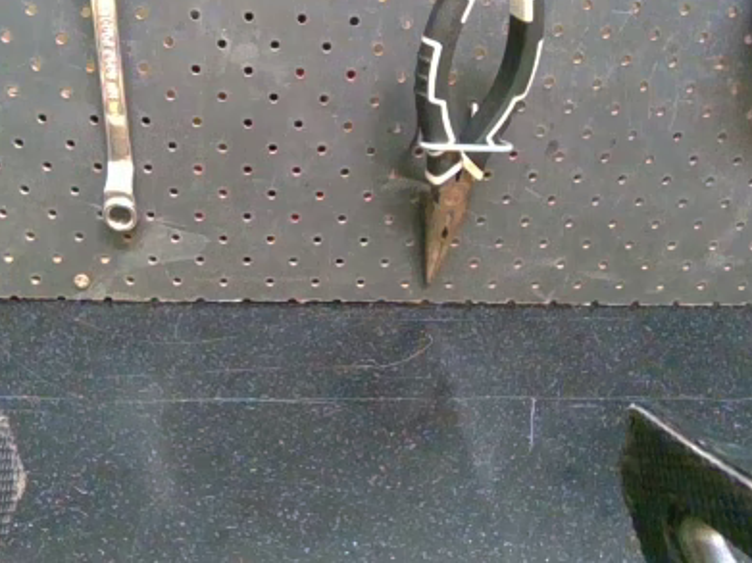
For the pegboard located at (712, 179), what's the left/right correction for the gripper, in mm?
212 mm to the right

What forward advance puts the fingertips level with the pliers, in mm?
216 mm

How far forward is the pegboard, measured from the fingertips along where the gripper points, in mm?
264 mm

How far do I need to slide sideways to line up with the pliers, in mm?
57 mm to the right

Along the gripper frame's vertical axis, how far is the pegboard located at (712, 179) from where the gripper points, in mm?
61 mm down

